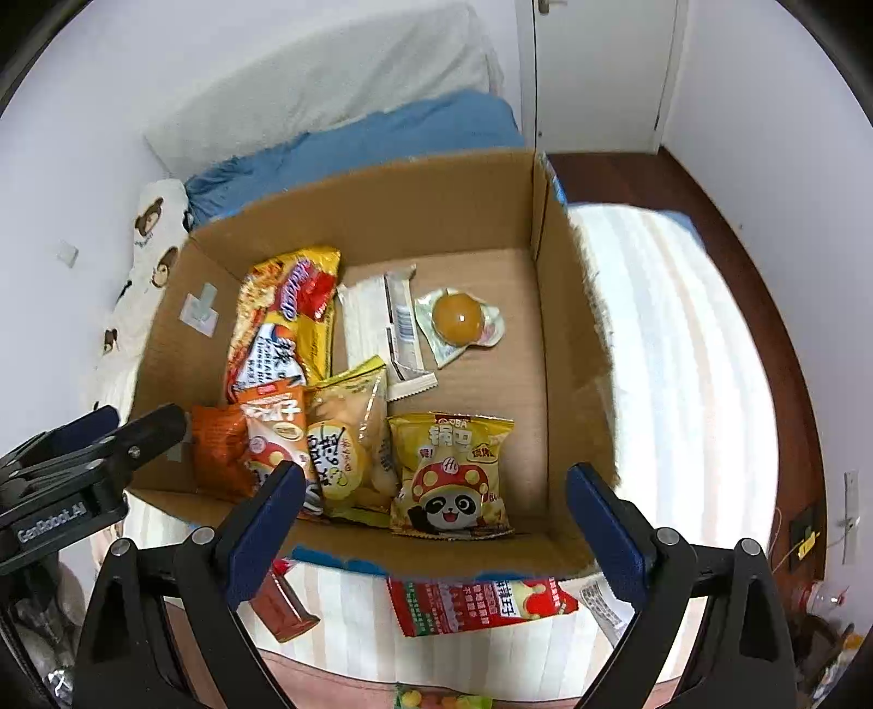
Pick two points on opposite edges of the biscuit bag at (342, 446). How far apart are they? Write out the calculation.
Real span ~ 5.7 cm
Edges: (309, 450), (390, 441)
Span in the image = sqrt((390 - 309)**2 + (450 - 441)**2) = 81 px
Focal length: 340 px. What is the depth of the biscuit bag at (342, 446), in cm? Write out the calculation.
Distance = focal length * real span / span in the image = 340 * 5.7 / 81 = 23.9 cm
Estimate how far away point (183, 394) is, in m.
0.263
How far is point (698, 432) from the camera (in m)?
0.198
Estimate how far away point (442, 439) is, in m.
0.216
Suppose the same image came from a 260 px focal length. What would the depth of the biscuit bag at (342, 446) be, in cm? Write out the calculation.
Distance = focal length * real span / span in the image = 260 * 5.7 / 81 = 18.3 cm
